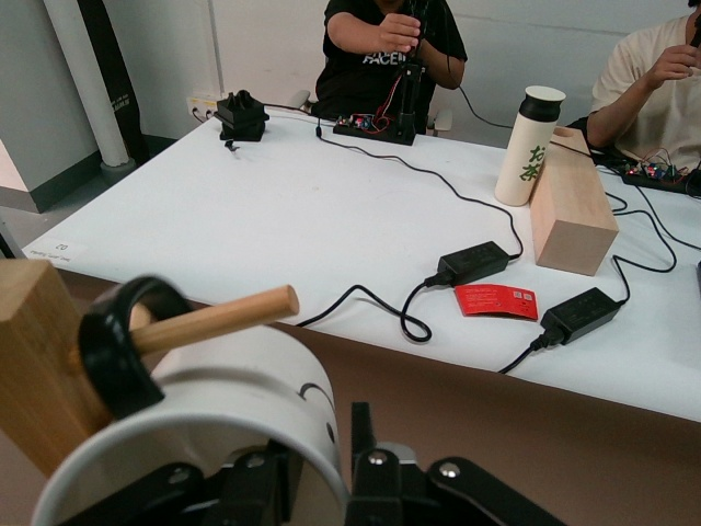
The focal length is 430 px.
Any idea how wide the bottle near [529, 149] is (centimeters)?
6.6 cm
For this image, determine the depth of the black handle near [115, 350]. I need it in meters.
0.121 m
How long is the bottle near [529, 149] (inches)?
8.7 in
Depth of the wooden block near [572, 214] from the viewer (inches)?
25.9 in
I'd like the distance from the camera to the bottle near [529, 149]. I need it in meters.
0.767 m
